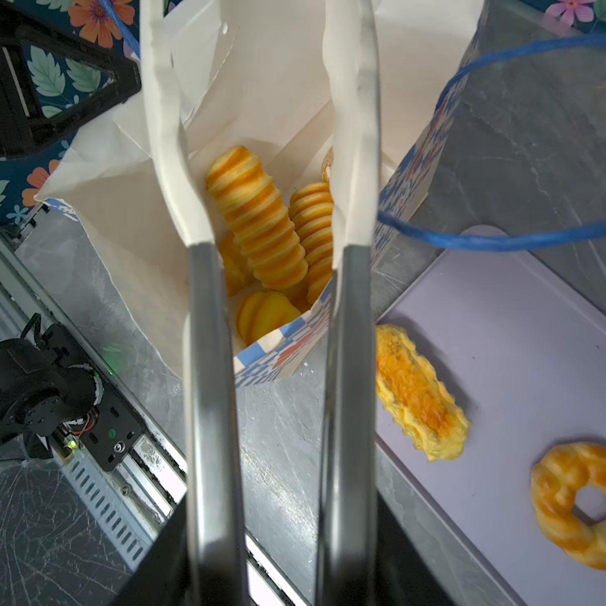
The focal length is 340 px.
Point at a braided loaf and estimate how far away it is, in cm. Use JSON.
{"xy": [420, 390], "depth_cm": 35.1}
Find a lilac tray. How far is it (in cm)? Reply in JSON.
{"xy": [559, 341], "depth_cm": 37.7}
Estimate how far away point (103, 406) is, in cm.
44.2
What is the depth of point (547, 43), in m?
0.444
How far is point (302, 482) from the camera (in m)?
0.396
